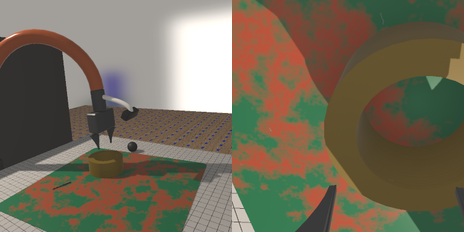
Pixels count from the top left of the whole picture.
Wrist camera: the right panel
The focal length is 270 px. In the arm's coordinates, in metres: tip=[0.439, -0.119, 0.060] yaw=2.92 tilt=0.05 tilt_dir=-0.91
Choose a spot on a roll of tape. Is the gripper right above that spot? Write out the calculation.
Roll of tape: pixel (443, 159)
Going straight down, the gripper lands at: (394, 115)
Gap right in the picture ≈ 0.035 m
Gap up in the picture ≈ -0.022 m
Picture right, in the arm's axes = (cos(yaw), sin(yaw)) = (cos(2.92), sin(2.92)) = (-0.976, 0.220)
Picture up, in the arm's axes = (-sin(yaw), cos(yaw)) = (-0.220, -0.976)
Move = gap right * picture right + gap up * picture up = 0.035 * (-0.976, 0.220) + (-0.022) * (-0.220, -0.976) = (-0.029, 0.029) m
Target = tip + move = (0.439, -0.119) + (-0.029, 0.029) = (0.410, -0.090) m
Distance to move = sqrt((-0.029)^2 + 0.029^2) = 0.041 m
Lined up (within 0.02 m)? 0.041 >= 0.02, so no
